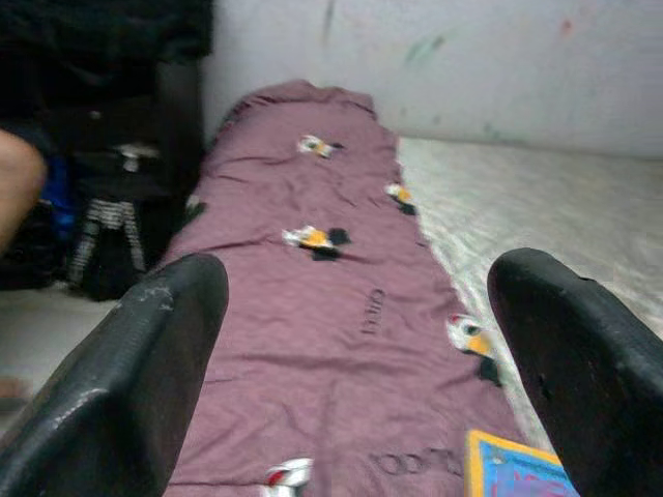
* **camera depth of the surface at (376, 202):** 36.5 inches.
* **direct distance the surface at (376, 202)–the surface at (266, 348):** 18.7 inches.
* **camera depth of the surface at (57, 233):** 44.8 inches.
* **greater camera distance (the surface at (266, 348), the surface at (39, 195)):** The surface at (39, 195).
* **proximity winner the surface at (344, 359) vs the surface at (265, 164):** The surface at (344, 359).
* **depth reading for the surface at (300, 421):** 18.3 inches.
